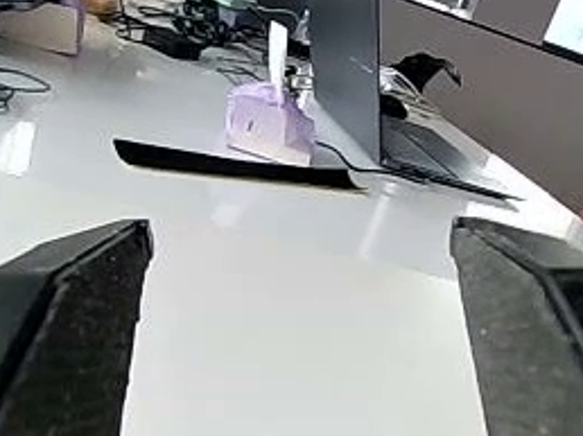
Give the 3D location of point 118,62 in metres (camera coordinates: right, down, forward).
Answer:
(-0.232, -0.210, 0.909)

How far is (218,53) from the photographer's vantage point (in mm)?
1238

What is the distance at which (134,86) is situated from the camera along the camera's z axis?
32.44 inches

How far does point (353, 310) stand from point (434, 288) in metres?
0.120

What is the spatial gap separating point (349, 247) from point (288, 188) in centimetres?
12.1

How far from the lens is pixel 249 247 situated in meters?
0.516

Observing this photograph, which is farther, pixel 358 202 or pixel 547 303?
pixel 358 202

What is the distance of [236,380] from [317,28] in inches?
31.21

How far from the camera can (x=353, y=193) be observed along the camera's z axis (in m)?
0.744

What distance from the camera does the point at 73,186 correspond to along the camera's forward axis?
19.93 inches

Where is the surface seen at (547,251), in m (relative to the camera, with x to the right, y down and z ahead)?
(0.030, 0.004, 0.082)

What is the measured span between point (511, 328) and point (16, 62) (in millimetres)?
766

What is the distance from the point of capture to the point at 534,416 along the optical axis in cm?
7.3

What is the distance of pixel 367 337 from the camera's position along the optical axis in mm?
451

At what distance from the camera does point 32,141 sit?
55.7 centimetres

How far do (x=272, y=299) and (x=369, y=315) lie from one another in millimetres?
75

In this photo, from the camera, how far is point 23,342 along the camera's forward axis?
2.61 inches

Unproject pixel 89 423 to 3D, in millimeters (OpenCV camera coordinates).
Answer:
(-23, 23, 79)

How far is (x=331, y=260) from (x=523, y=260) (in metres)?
0.471
